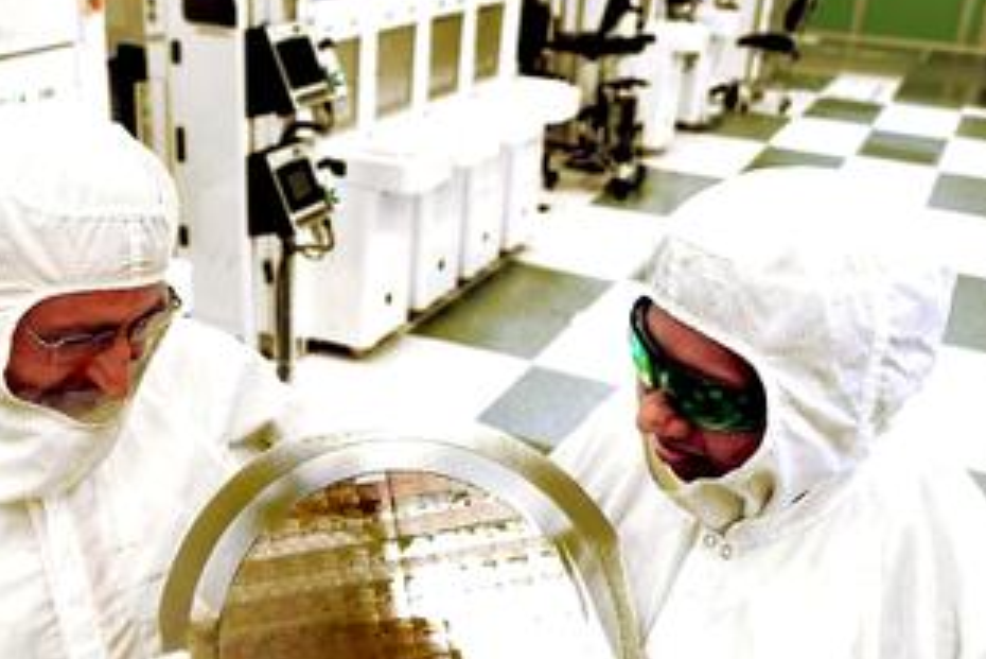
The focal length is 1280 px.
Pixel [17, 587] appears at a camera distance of 112.4cm.
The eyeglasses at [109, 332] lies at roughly 105.8cm from the camera.
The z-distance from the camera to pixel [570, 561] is 105.0cm.
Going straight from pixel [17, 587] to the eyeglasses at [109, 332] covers 24.6cm.
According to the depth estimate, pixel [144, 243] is 103.8cm from the camera.
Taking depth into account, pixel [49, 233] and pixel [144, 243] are 8.0cm apart.
